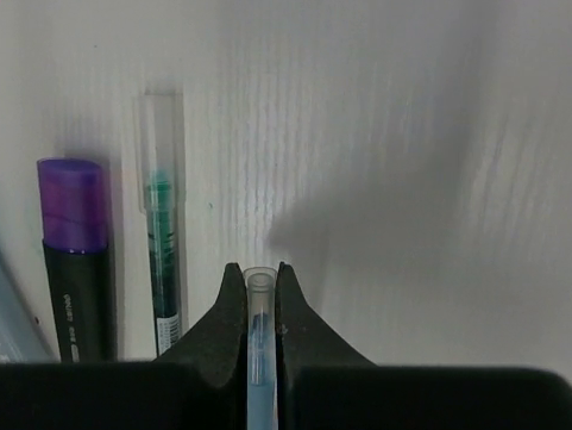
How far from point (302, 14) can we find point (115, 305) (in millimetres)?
136

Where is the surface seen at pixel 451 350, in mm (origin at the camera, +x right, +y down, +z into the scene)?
(55, 45, 158)

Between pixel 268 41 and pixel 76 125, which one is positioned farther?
pixel 76 125

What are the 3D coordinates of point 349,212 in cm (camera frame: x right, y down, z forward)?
(2.1, -0.1, 15.3)

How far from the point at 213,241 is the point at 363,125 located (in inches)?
2.68

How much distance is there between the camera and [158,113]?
16.1 cm

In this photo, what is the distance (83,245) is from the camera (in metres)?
0.171

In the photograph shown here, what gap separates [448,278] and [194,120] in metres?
0.099

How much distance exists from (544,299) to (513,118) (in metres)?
0.056

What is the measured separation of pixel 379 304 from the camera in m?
0.160

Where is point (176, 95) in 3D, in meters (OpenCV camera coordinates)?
(-0.037, -0.041, 0.157)

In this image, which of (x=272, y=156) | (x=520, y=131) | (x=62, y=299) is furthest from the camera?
(x=62, y=299)

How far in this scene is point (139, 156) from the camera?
0.553ft

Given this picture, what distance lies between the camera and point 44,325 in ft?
0.690

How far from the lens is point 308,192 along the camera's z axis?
0.155 m

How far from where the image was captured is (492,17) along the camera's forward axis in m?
0.125

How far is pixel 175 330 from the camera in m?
0.182

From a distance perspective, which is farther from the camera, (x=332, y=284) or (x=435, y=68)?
(x=332, y=284)

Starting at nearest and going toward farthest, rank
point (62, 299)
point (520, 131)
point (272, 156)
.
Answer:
1. point (520, 131)
2. point (272, 156)
3. point (62, 299)

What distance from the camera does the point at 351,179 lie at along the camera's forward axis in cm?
15.0

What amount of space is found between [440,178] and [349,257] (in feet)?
0.129

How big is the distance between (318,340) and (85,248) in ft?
0.384

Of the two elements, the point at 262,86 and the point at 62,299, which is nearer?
the point at 262,86
